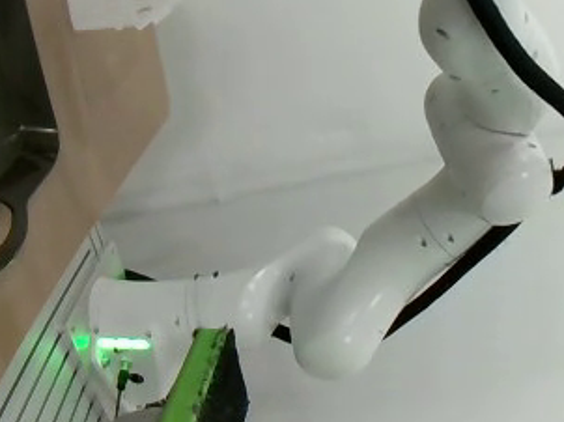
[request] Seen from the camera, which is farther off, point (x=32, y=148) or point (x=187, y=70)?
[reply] point (x=187, y=70)
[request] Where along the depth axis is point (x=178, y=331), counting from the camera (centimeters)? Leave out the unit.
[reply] 97.6
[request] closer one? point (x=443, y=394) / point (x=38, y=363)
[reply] point (x=38, y=363)
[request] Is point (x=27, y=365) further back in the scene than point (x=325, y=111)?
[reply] No
